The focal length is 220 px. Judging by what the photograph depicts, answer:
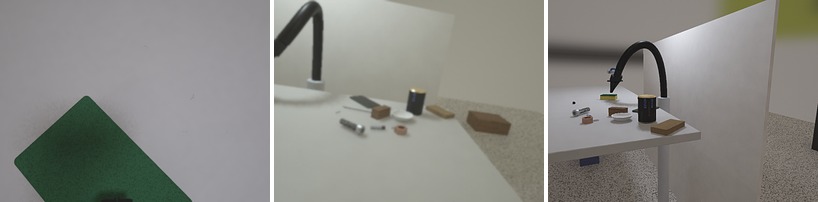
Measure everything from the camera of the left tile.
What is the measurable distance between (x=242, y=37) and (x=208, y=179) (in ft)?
0.421

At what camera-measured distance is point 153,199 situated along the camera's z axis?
134 millimetres

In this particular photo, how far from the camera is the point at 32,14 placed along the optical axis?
21.1cm

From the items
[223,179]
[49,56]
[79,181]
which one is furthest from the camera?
[49,56]

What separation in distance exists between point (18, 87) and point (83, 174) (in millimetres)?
103

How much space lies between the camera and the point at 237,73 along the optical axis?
0.191 metres

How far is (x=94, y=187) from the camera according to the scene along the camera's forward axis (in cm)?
13.7

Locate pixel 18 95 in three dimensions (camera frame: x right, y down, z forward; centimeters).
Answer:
(-9.9, -0.5, 18.9)

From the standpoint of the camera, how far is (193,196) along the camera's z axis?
0.541 feet

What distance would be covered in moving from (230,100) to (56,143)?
0.455 ft

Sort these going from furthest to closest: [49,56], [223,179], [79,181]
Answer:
[49,56]
[223,179]
[79,181]

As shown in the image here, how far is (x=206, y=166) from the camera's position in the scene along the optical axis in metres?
0.170

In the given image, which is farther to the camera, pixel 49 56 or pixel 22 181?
pixel 49 56

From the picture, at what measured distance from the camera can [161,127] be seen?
0.588 ft

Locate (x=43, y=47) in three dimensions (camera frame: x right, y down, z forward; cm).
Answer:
(-8.2, -4.8, 20.1)

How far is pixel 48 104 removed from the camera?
0.611ft

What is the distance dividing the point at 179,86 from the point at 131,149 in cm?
7.5

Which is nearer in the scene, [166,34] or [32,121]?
[32,121]

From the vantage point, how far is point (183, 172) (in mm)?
169

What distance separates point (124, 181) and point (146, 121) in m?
0.057

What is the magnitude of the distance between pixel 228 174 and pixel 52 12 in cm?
20.9

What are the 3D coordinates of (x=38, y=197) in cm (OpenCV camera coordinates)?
(-7.2, 7.3, 16.6)

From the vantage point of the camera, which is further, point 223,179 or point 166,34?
point 166,34
